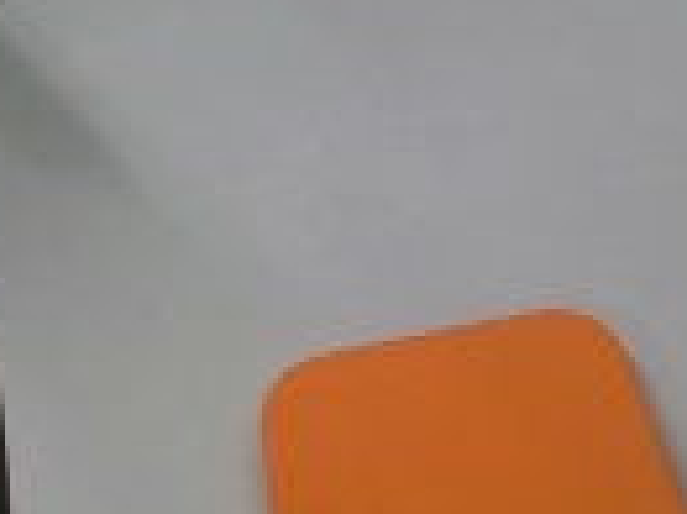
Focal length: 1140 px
Check whether the distance from the camera to the spot at (437, 380) exceeds 50 cm. nope
The spot at (437, 380) from the spot at (138, 506), distance, in centimetres? ~6.5 cm
closest to cam between the spot at (28, 207) and the spot at (254, 511)? That would be the spot at (254, 511).
